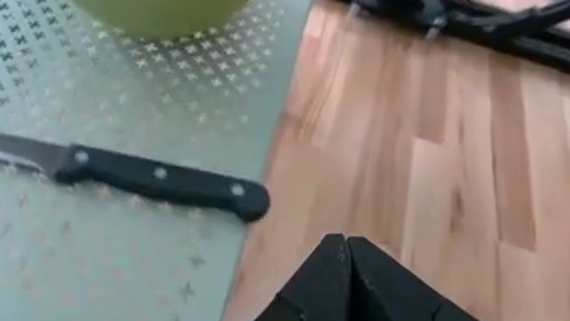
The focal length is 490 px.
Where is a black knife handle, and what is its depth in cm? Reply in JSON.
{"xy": [164, 182], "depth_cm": 24.8}
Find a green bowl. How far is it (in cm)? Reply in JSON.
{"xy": [161, 8], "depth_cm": 25.8}
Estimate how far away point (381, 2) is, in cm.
65.9
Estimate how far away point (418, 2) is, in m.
0.668
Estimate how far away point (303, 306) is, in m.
0.073
